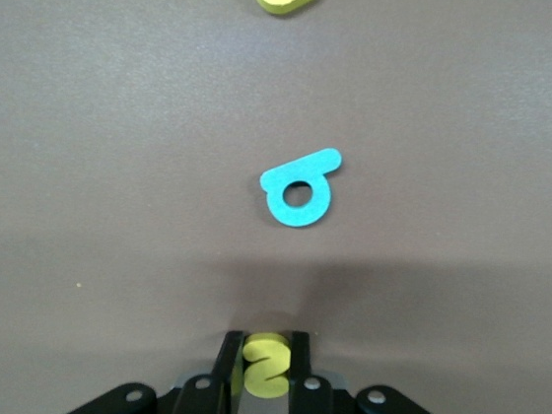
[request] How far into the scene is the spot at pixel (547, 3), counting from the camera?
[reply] 5.7 inches
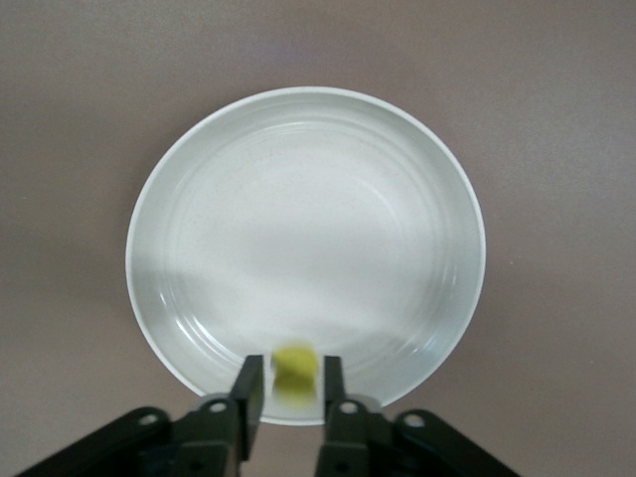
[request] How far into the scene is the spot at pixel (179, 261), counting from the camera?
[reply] 8.8 inches
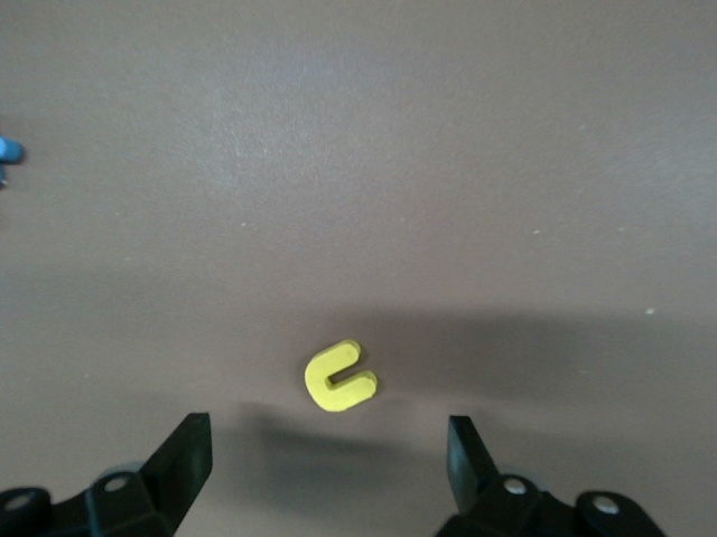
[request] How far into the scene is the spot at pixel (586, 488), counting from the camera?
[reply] 6.7 inches
